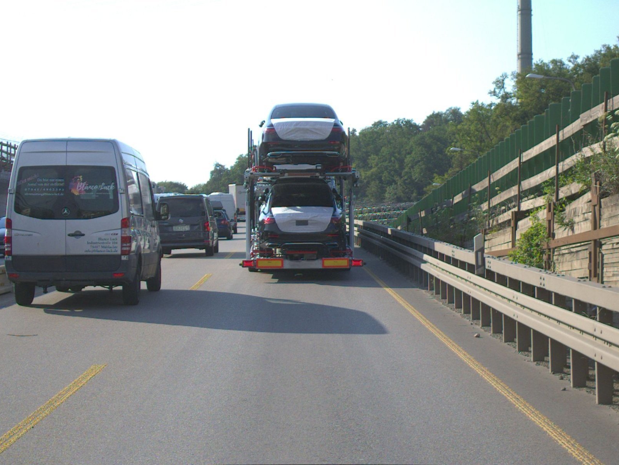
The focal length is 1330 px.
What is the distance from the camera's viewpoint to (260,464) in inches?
321

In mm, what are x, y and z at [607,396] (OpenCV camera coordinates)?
(2535, 1385, 11282)

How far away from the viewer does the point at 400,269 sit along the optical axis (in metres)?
32.0

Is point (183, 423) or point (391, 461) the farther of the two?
point (183, 423)

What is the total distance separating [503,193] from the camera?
26.5 meters

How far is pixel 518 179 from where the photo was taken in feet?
79.3

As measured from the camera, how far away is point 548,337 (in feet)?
44.6

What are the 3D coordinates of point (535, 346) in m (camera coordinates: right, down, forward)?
(2.49, 1.25, 14.61)

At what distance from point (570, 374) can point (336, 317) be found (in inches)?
270

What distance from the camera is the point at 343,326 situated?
17760mm

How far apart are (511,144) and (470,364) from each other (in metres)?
11.9

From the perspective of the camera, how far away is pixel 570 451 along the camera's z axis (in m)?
8.76

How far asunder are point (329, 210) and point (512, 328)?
35.7ft

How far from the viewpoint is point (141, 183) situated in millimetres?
20938

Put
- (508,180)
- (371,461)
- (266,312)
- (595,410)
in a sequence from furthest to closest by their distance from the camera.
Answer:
(508,180), (266,312), (595,410), (371,461)

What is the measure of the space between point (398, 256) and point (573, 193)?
1858cm

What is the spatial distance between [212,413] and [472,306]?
35.9 ft

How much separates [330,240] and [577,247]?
36.0 feet

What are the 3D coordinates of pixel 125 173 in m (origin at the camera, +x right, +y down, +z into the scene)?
(-2.73, -0.86, 19.70)

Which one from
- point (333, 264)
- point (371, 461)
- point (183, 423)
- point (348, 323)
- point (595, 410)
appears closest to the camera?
point (371, 461)

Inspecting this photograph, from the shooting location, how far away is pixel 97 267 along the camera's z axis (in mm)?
19578

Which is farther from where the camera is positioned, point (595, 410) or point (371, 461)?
point (595, 410)
